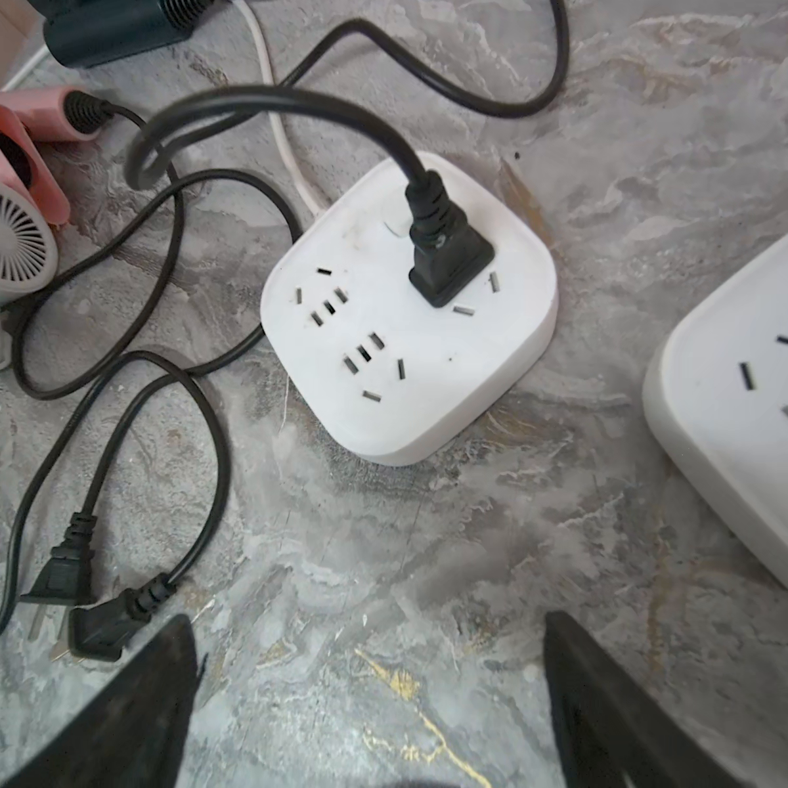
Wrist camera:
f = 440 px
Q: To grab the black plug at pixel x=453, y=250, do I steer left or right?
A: My answer: right.
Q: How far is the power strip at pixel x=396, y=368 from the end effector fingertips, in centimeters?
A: 8.4 centimeters from the fingertips.
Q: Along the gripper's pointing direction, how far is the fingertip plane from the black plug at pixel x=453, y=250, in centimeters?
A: 8.1 centimeters in the pointing direction.
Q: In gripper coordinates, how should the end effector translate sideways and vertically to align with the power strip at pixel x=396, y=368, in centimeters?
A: You'd move 0.7 centimeters to the right and 2.4 centimeters up.
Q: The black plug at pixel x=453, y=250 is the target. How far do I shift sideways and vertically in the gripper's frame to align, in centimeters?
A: To center the black plug at pixel x=453, y=250 on the tool axis, the gripper moves 2.4 centimeters to the right and 6.2 centimeters up.
